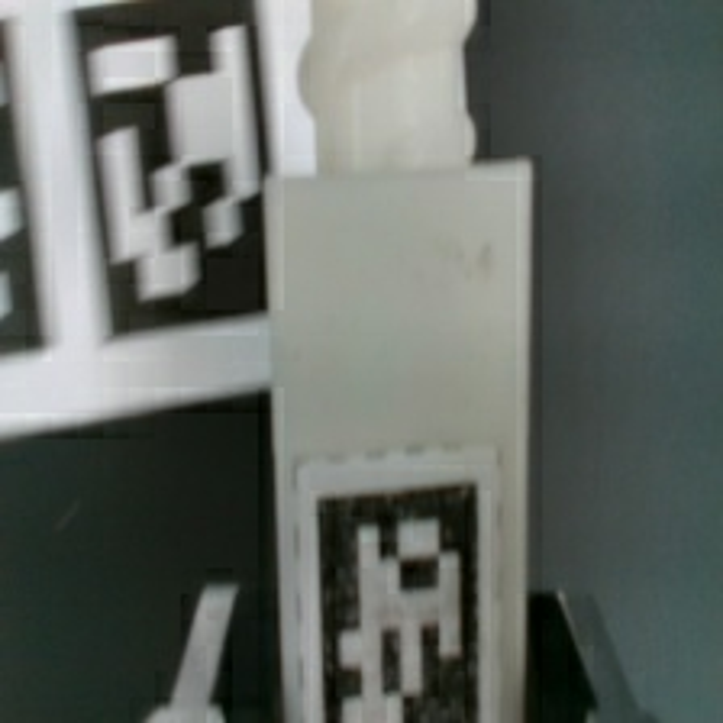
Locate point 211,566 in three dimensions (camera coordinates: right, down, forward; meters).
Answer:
(-0.043, 0.033, 0.141)

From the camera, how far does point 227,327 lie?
136mm

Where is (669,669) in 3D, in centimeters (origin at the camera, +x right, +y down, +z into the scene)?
(9.1, 5.3, 15.3)

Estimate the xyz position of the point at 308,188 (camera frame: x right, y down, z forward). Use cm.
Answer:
(-0.7, -1.2, 6.3)

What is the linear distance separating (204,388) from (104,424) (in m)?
0.027

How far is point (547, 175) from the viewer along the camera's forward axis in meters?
0.140

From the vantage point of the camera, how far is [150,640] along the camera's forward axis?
14.1cm

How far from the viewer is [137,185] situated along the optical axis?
5.20 inches

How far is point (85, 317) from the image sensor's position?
134 mm

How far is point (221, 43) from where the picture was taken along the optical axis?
13.1cm

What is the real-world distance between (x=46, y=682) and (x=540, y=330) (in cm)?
14.7

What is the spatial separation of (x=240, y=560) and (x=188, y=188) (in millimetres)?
58

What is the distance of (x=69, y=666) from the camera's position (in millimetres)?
140

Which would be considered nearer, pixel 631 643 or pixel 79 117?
pixel 79 117

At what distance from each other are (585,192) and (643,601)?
0.070m

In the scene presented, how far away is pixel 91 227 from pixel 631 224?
5.70 inches

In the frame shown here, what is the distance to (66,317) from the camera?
0.133 metres

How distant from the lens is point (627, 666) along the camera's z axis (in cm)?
15.2

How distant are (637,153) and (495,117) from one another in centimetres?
4.0
